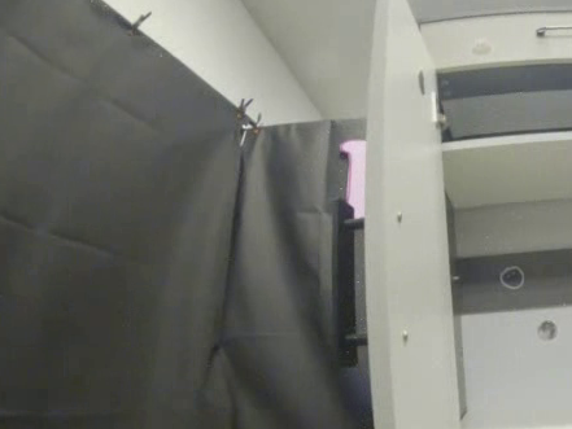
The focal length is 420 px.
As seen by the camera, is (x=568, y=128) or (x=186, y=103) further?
(x=186, y=103)

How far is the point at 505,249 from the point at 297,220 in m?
0.618

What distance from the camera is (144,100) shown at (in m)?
1.151

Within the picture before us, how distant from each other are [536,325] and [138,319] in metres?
0.908

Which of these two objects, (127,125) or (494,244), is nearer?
(494,244)

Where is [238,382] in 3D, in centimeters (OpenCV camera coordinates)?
(-16.5, 51.7, 108.9)

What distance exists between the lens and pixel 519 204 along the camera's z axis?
71.6 centimetres

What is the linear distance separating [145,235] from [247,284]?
0.333m

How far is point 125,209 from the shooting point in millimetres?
1040

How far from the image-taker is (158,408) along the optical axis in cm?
92.4

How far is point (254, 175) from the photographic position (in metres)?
1.308

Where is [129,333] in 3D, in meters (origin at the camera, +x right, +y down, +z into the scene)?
(-0.410, 0.299, 0.948)

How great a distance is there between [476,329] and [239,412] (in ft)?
2.441

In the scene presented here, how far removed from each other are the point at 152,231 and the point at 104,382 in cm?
45.0

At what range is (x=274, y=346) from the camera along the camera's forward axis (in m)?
1.077

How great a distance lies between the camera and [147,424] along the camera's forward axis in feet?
2.886

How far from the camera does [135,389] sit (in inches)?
35.44

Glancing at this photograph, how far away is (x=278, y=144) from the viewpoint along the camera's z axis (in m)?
1.326

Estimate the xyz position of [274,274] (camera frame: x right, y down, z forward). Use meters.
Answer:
(-0.035, 0.184, 1.152)

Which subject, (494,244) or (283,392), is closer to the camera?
(494,244)

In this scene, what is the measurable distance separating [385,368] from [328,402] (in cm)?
84.6
